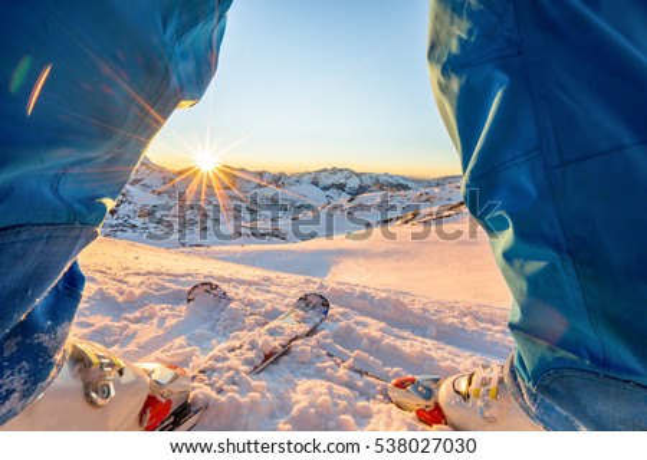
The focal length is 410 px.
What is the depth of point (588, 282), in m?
0.494
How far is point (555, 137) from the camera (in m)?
0.491
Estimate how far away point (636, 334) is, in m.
0.481
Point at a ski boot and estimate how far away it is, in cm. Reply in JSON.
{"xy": [482, 403], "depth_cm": 73.9}
